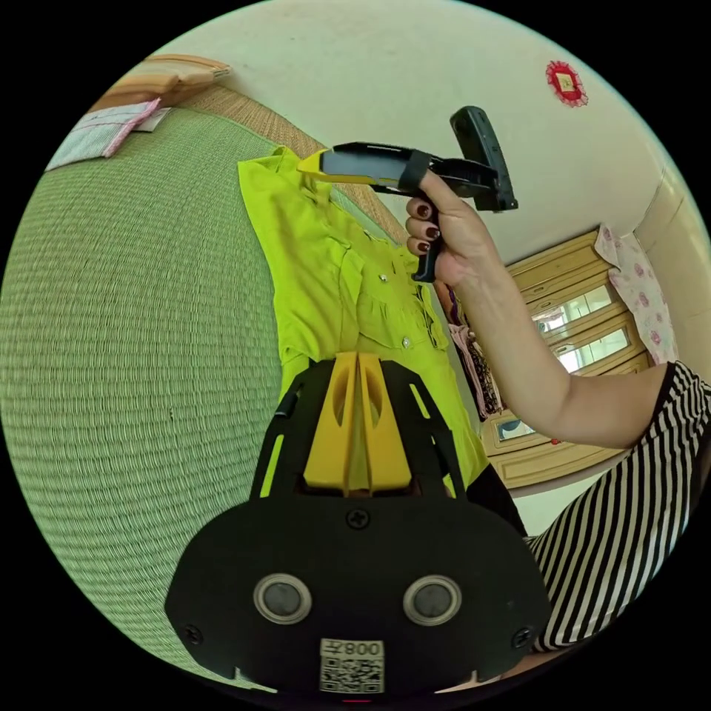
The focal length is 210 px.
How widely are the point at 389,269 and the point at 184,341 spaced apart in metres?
0.448

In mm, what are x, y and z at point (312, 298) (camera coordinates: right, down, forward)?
(-42, -57, 175)

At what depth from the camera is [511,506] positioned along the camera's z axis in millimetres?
394

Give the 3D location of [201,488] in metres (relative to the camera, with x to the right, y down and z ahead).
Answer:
(-0.091, 0.071, 0.084)

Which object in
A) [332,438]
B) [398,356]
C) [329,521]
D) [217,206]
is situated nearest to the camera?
[329,521]

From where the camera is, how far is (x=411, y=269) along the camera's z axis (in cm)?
55.8

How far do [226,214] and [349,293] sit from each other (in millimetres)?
167

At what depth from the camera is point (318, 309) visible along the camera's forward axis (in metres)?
0.174

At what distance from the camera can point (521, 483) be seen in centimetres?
131.1

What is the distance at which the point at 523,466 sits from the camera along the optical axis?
132.5 centimetres

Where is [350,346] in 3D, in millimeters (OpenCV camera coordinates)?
(-10, -18, 220)

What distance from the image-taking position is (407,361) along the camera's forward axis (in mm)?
350

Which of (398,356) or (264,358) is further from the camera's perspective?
(398,356)

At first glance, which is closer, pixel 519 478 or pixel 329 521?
pixel 329 521

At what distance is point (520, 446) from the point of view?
4.497 ft

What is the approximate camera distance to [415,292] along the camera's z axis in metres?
0.538

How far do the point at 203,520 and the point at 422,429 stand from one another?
12.8 centimetres

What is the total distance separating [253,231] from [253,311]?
3.86 inches

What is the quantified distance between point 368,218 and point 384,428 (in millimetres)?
578

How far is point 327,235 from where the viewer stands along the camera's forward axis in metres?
0.236

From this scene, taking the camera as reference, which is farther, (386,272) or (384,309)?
(386,272)

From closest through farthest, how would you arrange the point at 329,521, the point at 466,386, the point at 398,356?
the point at 329,521 → the point at 398,356 → the point at 466,386

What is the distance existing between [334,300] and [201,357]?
13.4 centimetres
